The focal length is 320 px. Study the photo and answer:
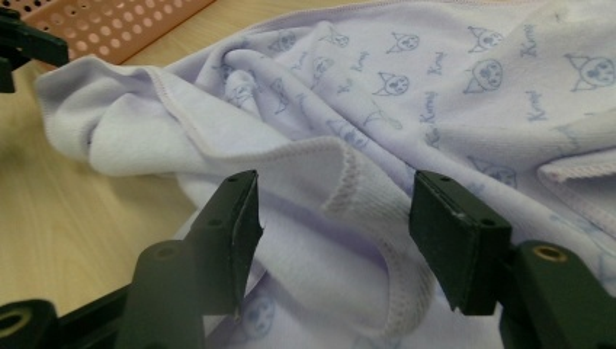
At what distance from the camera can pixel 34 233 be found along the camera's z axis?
241mm

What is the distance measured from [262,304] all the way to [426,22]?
0.256m

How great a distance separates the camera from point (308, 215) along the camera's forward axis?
15.4cm

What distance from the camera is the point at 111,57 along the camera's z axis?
0.368m

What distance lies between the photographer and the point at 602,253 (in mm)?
101

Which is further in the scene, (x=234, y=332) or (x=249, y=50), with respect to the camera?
(x=249, y=50)

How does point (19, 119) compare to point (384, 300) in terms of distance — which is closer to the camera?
point (384, 300)

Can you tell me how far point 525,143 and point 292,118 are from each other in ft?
0.465

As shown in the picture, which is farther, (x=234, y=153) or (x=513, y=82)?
(x=513, y=82)

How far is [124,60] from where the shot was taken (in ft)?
1.244

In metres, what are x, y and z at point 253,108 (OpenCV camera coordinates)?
(-0.041, -0.050, 0.238)

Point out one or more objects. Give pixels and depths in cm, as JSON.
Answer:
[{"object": "cloth", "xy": [436, 93], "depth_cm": 21.7}]

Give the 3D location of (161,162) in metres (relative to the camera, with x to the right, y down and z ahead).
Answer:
(-0.086, -0.007, 0.186)

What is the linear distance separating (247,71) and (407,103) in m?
0.133

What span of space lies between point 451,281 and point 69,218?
0.273 metres

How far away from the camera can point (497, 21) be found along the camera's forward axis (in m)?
0.247

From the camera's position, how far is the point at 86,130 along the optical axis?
0.234m

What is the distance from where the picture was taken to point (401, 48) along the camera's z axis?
0.841 feet
